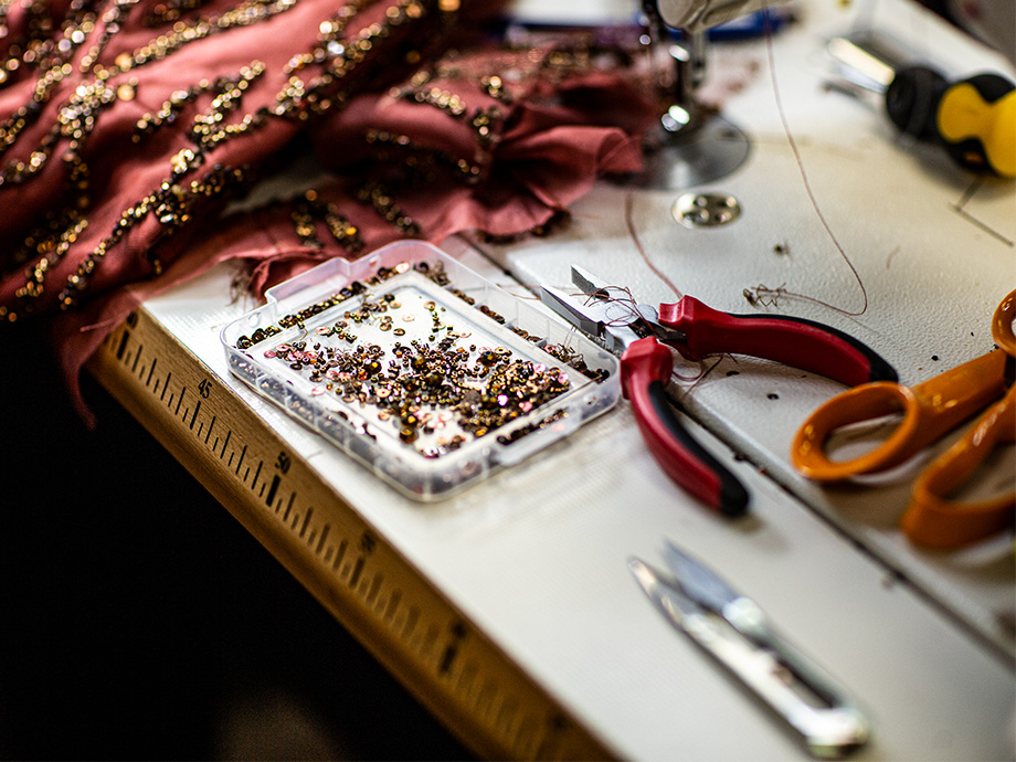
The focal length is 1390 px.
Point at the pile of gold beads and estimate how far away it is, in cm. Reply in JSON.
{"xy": [422, 369], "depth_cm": 47.4}
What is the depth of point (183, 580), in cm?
52.8
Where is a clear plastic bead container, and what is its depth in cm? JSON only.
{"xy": [420, 367], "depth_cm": 47.4}
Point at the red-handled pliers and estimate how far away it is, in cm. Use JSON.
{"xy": [699, 342], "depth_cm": 47.3}
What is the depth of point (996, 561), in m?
0.409
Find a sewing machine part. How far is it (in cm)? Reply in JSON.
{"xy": [706, 210], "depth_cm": 55.9}
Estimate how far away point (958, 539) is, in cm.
41.0
